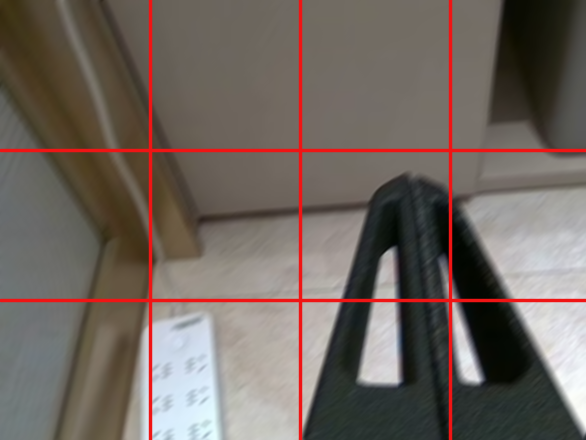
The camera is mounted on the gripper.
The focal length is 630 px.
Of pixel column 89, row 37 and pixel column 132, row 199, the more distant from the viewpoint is pixel column 132, row 199.
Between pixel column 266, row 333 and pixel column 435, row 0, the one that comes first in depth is pixel column 435, row 0.
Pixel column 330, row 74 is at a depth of 734 mm.
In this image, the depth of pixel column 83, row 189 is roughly 760 mm.
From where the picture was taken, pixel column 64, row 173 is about 734 mm away.
